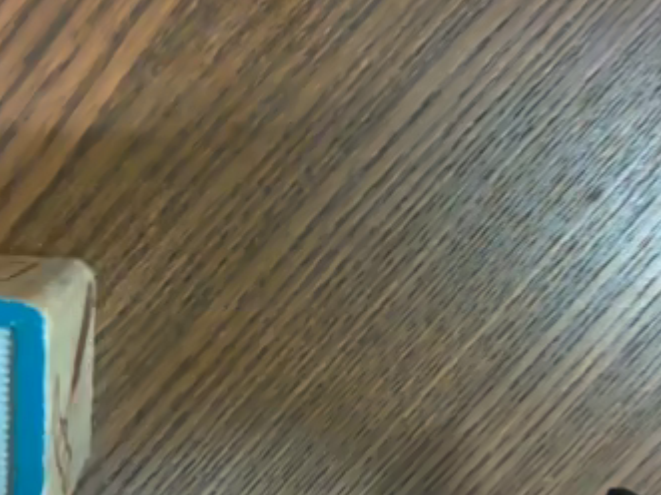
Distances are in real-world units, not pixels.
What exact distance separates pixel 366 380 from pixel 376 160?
34 mm

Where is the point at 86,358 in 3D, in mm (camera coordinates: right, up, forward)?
(-33, -15, 87)

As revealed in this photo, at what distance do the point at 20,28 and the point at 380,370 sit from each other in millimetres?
71

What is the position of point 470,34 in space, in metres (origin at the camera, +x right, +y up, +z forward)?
(0.021, 0.032, 0.099)

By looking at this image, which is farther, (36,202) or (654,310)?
(654,310)

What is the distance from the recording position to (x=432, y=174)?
10.1 cm

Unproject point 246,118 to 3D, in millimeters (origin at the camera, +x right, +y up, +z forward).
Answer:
(-12, 18, 95)

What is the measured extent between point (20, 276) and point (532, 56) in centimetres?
7.9

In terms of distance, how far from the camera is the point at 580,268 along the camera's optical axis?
0.107 meters

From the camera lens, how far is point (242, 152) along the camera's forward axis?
9.5cm

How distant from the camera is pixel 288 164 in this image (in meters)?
0.096

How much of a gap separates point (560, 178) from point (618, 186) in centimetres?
1.1

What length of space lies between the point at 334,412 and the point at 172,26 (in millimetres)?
62

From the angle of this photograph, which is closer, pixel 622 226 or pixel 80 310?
pixel 80 310

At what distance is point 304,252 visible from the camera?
0.098m

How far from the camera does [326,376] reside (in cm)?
10.1

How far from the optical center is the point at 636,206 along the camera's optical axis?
108 mm

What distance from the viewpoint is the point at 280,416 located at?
10.0cm

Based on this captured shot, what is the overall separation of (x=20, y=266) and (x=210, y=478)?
0.043 metres

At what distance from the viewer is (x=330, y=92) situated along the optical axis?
9.6 cm
